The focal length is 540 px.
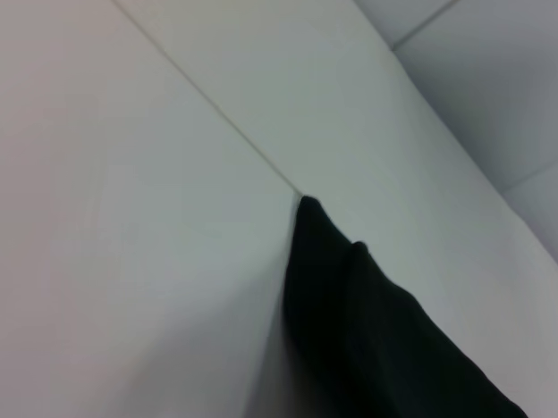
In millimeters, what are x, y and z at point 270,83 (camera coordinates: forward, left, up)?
(438, 7, 101)

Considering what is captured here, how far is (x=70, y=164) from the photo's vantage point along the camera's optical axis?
0.224 m

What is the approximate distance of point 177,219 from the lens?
26.0 centimetres

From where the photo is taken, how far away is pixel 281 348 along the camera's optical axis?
0.270 meters

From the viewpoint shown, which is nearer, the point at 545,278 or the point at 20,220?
the point at 20,220

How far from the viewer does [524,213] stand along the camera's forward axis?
1044 millimetres

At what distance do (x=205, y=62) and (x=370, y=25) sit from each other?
1.830ft

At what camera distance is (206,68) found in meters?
0.366

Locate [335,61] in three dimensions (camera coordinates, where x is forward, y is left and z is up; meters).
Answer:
(0.616, -0.064, 0.167)

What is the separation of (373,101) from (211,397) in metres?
0.504

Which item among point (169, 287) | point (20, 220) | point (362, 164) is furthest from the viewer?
point (362, 164)

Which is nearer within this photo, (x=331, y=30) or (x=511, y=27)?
(x=331, y=30)

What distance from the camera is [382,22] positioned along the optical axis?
0.887 meters

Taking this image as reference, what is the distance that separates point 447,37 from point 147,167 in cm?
75.4

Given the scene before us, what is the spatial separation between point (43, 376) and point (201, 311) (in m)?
0.081

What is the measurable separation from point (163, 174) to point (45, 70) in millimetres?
70

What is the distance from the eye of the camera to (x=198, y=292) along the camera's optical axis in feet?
0.803

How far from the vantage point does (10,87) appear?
222 millimetres

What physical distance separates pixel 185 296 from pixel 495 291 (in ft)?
1.587

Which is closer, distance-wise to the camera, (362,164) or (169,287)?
(169,287)

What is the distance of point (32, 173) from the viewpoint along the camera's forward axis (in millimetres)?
207

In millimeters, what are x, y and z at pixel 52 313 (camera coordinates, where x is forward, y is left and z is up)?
(183, 76, -35)

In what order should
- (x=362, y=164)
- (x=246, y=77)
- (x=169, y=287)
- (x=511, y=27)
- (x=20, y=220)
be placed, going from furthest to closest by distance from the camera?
(x=511, y=27), (x=362, y=164), (x=246, y=77), (x=169, y=287), (x=20, y=220)
